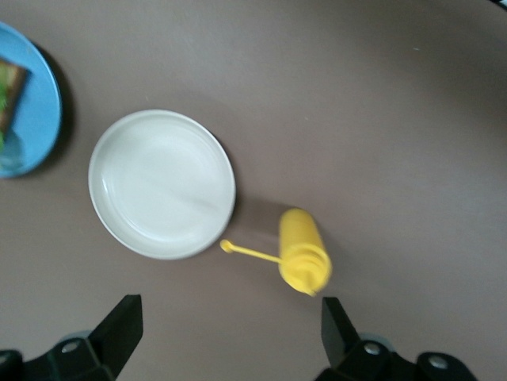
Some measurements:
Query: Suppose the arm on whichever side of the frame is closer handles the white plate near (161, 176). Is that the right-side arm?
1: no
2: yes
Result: 1
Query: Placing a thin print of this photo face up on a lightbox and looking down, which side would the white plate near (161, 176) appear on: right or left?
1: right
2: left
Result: 2
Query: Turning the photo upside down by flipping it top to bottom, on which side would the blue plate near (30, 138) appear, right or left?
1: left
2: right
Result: 1
